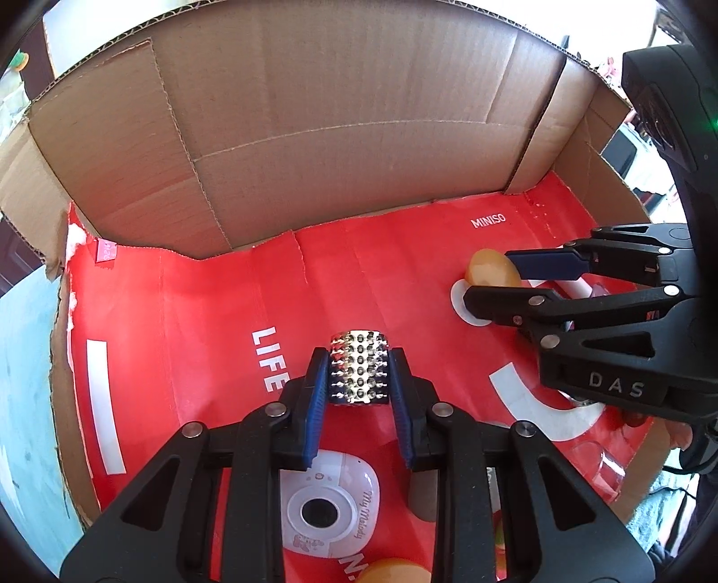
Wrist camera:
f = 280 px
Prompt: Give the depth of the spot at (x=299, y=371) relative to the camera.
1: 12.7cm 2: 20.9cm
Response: 1

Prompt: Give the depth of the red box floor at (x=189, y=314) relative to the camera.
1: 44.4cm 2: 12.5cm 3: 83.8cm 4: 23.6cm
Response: 2

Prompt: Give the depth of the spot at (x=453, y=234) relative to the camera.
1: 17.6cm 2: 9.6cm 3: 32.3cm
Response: 1

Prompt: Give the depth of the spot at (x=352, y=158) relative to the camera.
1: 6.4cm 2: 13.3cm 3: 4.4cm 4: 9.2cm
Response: 2

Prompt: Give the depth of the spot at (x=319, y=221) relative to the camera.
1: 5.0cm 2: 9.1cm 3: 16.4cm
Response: 3

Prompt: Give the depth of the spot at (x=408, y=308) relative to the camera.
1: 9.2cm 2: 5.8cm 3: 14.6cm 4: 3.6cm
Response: 3

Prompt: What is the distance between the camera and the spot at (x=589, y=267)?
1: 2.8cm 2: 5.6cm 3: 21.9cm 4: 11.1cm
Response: 4

